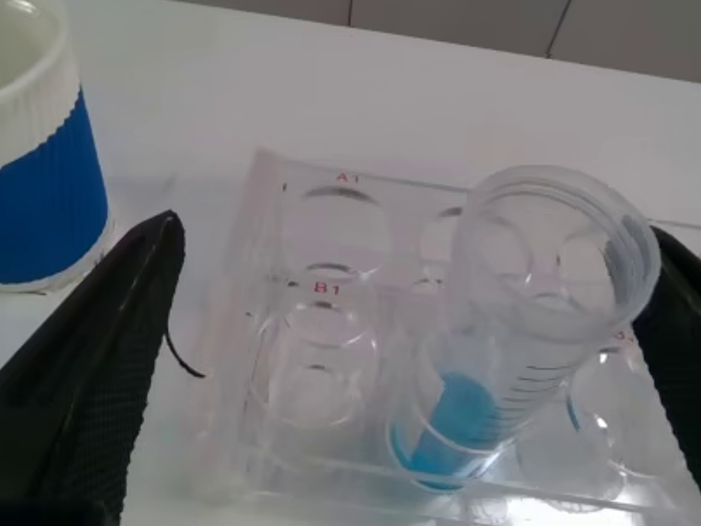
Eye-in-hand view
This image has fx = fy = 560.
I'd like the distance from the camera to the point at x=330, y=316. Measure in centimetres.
14
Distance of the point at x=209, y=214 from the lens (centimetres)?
23
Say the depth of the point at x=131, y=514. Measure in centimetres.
17
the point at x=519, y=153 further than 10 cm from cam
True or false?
true
